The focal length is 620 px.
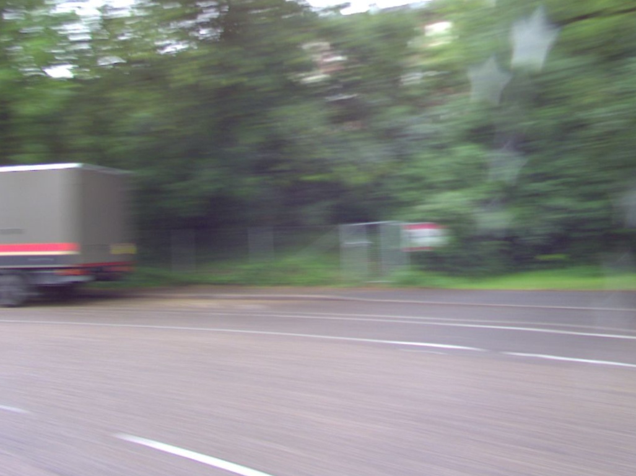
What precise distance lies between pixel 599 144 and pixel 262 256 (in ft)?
37.0

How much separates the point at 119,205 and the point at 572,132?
1523cm

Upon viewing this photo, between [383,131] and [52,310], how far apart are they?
43.8 feet

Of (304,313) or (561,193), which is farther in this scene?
(561,193)

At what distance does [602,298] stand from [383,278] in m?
5.79

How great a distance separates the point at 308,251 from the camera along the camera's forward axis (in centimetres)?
1769

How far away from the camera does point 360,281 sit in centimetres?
1538

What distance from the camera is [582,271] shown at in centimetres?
1813

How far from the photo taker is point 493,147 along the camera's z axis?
20.8 m

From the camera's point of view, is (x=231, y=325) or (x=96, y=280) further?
(x=96, y=280)

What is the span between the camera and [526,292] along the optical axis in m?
13.1

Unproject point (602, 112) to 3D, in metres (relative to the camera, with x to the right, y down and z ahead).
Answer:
(9.03, -3.90, 18.82)

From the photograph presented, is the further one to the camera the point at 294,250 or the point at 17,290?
the point at 294,250

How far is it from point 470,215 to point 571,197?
5.45m

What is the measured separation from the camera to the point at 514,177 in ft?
63.3

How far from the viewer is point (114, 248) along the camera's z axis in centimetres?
1510

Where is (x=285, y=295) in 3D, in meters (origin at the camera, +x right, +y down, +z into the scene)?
(-0.75, 1.33, 14.97)

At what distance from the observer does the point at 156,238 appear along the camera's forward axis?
19.3 metres

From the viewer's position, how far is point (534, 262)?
19027 millimetres

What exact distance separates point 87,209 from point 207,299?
3296 millimetres

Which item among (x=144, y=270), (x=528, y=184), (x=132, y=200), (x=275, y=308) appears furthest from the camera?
(x=528, y=184)

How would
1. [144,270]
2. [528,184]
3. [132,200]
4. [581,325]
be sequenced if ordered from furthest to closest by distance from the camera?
[528,184] → [144,270] → [132,200] → [581,325]

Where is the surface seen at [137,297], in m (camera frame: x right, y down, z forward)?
(-4.49, 1.44, 16.02)
